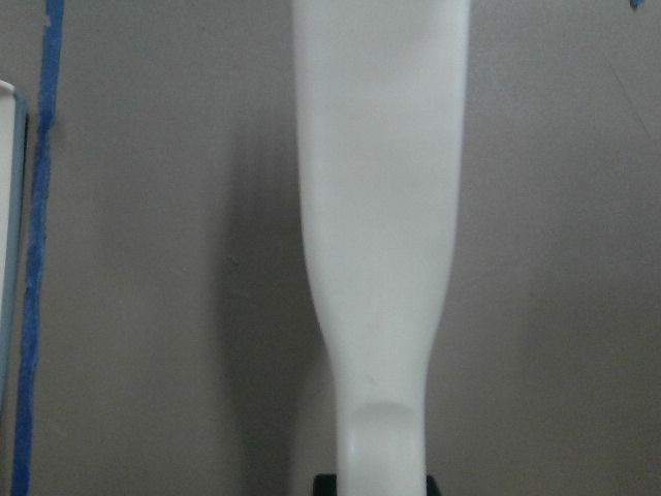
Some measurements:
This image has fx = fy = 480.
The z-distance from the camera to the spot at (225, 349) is 10.3 inches.
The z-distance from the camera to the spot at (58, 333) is 10.3 inches.
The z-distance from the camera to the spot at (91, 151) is 10.2 inches.
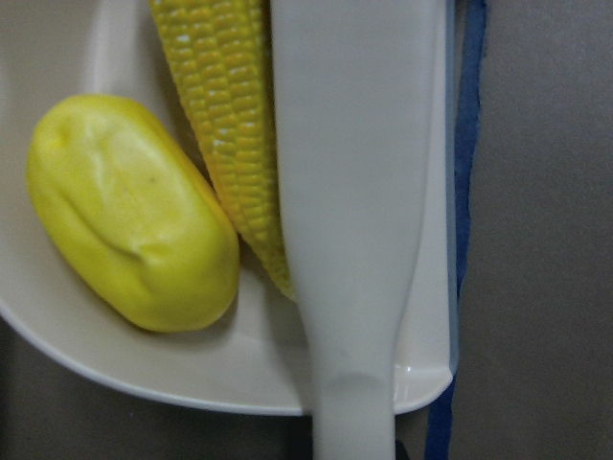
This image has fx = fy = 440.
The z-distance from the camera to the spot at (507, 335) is 7.1 inches.
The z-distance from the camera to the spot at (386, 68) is 4.3 inches.
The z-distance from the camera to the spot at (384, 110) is 4.4 inches.
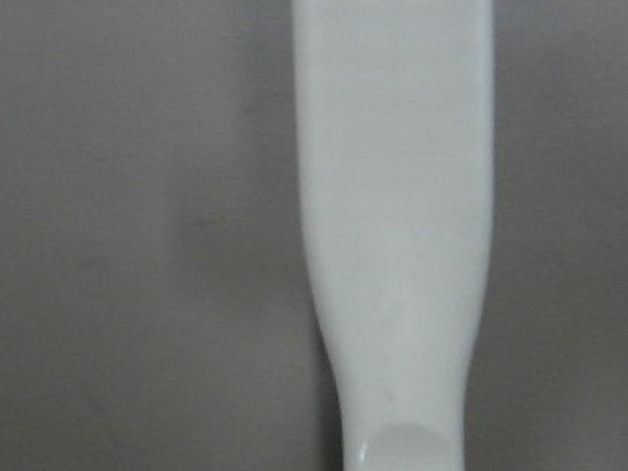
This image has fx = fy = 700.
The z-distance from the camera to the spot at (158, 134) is 10.7 inches.
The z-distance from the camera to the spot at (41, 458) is 11.1 inches.
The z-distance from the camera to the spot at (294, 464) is 10.5 inches.
